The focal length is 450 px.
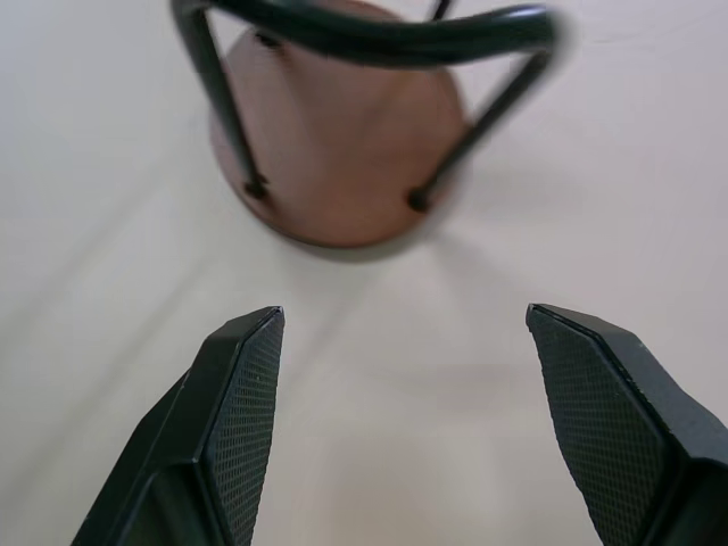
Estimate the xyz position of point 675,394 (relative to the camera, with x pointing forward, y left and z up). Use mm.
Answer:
(64, -46, -18)

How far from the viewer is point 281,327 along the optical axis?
0.10 m

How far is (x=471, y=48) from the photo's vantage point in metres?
0.07

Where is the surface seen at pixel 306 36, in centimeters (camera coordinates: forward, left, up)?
(7.7, 0.9, 4.1)

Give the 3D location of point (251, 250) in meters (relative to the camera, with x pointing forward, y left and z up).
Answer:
(0.171, 0.040, 0.008)

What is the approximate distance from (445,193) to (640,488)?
0.13 m

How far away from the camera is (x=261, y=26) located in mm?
80

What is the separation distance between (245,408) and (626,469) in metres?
0.06

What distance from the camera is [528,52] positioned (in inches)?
3.18

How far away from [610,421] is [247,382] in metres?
0.06

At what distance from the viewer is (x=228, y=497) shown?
0.208 ft

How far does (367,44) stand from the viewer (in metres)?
0.07

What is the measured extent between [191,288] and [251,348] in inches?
3.91

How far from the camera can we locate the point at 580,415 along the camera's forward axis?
79mm

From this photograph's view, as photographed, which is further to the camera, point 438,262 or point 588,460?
point 438,262

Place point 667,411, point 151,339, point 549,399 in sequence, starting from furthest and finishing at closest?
point 151,339 > point 549,399 > point 667,411

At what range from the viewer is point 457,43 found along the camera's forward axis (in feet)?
0.24

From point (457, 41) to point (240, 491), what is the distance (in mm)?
80

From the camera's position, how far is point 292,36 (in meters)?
0.08

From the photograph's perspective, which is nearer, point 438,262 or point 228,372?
point 228,372

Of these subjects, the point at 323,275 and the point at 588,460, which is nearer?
the point at 588,460

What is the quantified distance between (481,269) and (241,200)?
0.318 ft

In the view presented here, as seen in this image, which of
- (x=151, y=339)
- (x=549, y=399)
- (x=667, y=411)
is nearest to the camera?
(x=667, y=411)
